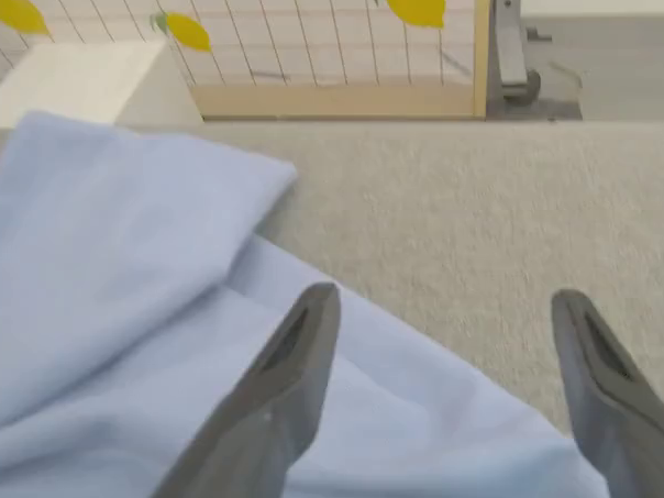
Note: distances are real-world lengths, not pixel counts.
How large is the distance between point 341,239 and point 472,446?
0.384ft

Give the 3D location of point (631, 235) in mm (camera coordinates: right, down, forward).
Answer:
(136, -6, 228)

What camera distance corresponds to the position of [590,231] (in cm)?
23.4

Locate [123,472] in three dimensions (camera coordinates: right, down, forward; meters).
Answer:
(-0.070, 0.076, 0.197)

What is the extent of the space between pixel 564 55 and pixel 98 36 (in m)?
0.76

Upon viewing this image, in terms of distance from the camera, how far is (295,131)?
328 millimetres

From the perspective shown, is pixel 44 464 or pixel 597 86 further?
pixel 597 86

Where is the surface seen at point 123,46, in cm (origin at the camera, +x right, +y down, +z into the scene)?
(-30.5, -30.2, 86.5)

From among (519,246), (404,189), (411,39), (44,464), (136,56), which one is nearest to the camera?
(44,464)

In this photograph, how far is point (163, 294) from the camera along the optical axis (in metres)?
0.22

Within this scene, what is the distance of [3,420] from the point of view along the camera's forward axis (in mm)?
206

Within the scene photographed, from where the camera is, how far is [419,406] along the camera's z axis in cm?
19.0

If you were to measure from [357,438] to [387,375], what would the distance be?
0.085ft

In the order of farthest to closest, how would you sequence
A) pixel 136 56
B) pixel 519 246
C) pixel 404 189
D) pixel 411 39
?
pixel 136 56 → pixel 411 39 → pixel 404 189 → pixel 519 246

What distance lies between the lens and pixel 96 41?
2.891 ft

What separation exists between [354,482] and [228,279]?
107 millimetres

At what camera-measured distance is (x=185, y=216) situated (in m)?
0.24

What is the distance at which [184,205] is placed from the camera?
0.806 feet

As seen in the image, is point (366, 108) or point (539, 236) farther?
point (366, 108)

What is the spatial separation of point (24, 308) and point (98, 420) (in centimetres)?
7.3

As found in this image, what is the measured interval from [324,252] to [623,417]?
186mm

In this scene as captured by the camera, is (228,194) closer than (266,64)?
Yes

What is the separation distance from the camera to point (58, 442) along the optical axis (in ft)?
0.64
